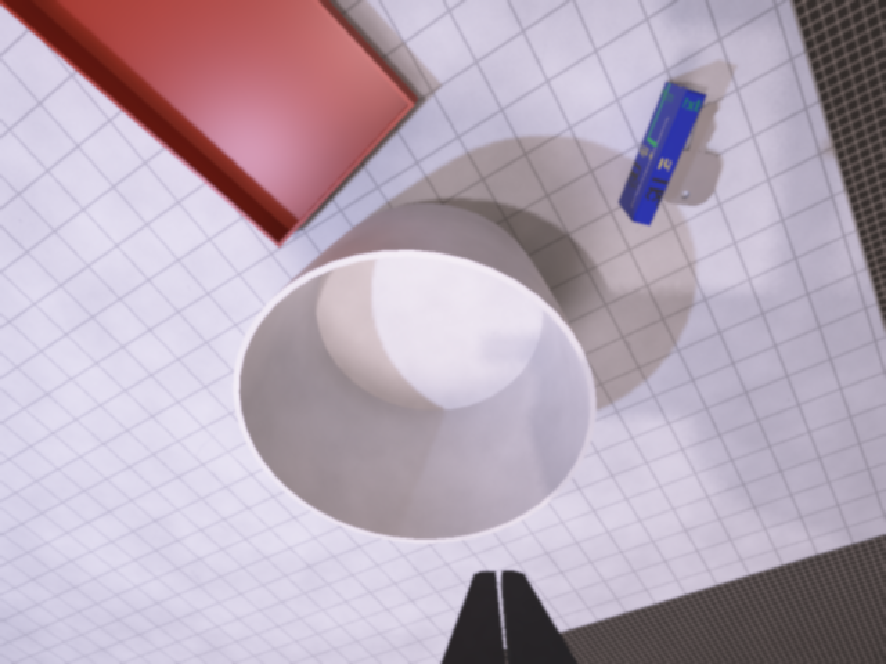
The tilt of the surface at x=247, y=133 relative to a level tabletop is 0 deg.
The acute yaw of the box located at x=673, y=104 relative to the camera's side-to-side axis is 77 deg.
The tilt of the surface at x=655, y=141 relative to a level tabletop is 90 deg.
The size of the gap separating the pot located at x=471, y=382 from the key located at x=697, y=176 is 2.6 inches.
